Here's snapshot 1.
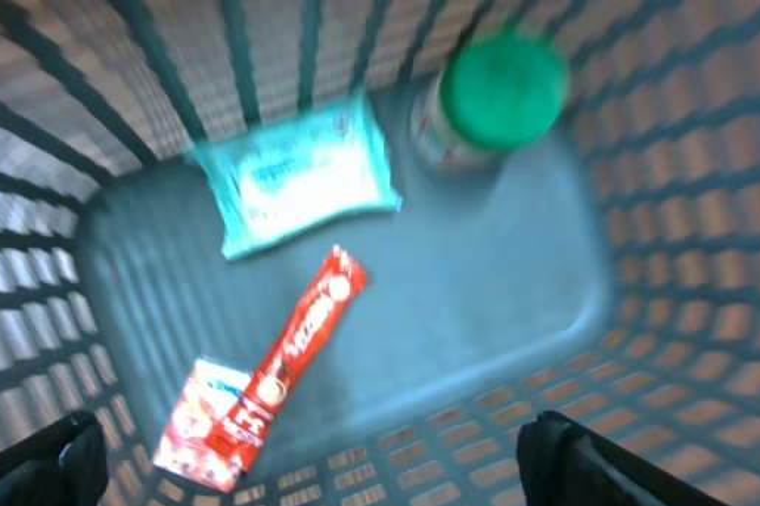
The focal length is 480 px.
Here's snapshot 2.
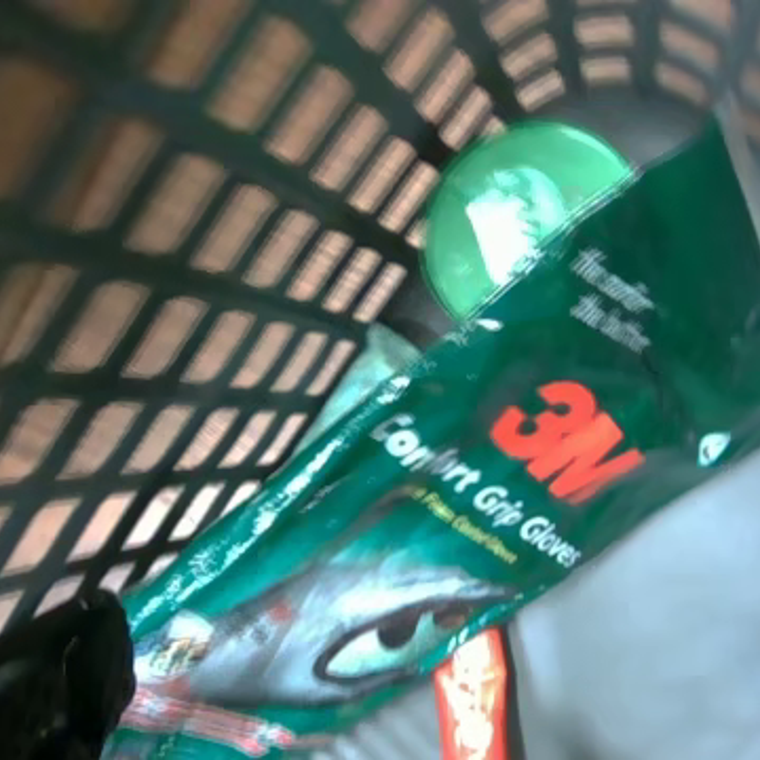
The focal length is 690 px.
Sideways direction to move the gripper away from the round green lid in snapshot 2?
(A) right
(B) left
(B)
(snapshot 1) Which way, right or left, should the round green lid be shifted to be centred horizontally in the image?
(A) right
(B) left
(B)
